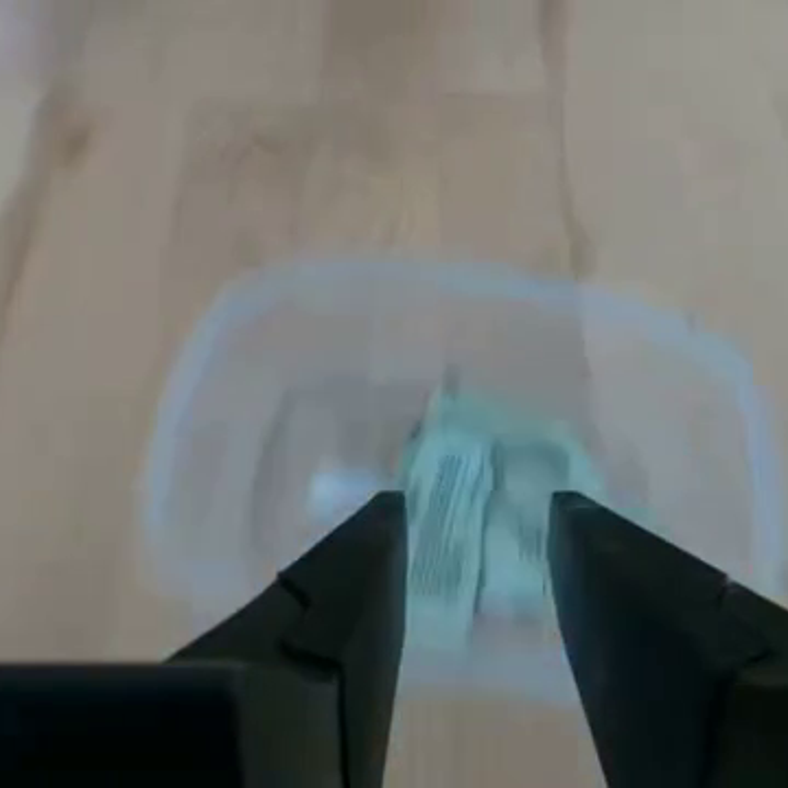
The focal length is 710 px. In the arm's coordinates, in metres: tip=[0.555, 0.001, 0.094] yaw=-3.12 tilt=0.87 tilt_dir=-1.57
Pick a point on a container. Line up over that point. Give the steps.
Container: pixel (327, 342)
Spot straight below the gripper: (434, 634)
Error right in the image ~ -0.033 m
Error up in the image ~ 0.090 m
Image right, in the arm's axes = (cos(yaw), sin(yaw)) = (cos(-3.12), sin(-3.12)) = (-1.000, -0.022)
Image up, in the arm's axes = (-sin(yaw), cos(yaw)) = (0.022, -1.000)
Move = error right * image right + error up * image up = -0.033 * (-1.000, -0.022) + 0.090 * (0.022, -1.000) = (0.035, -0.089) m
Target = tip + move = (0.555, 0.001) + (0.035, -0.089) = (0.590, -0.088) m
Distance to move = sqrt(0.035**2 + (-0.089)**2) = 0.096 m
Already lined up (within 0.02 m)? 0.096 >= 0.02, so no
